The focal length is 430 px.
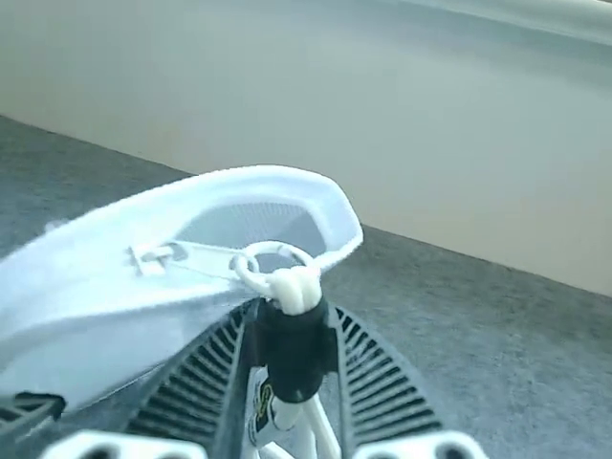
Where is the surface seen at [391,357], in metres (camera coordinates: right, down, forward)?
(0.017, 0.030, 0.100)

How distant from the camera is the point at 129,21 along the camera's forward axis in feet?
1.614

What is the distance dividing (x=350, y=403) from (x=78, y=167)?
54.3 cm

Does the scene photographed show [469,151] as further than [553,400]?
Yes

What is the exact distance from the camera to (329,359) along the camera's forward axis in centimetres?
11.4

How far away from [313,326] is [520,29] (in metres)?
0.380

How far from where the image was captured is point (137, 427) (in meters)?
0.077

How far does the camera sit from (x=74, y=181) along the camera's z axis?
1.632 ft

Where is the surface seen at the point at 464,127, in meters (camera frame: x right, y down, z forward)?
(0.149, -0.103, 0.437)

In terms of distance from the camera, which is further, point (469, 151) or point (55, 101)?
point (55, 101)

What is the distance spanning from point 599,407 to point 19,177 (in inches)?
23.97

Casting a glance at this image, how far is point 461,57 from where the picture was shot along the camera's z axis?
40.7cm

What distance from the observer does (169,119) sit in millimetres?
542

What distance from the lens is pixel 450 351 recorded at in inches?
14.42

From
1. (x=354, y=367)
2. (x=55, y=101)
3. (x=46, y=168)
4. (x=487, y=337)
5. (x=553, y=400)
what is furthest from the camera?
(x=55, y=101)

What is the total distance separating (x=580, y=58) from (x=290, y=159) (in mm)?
305

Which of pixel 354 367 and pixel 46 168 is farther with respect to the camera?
pixel 46 168

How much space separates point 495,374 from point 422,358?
0.061m

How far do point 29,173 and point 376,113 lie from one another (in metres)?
0.399

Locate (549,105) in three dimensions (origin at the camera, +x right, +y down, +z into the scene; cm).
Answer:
(21.7, -11.6, 40.5)

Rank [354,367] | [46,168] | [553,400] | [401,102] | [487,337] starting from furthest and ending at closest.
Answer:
1. [46,168]
2. [401,102]
3. [487,337]
4. [553,400]
5. [354,367]

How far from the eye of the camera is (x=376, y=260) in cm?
46.6

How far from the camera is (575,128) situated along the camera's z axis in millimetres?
407
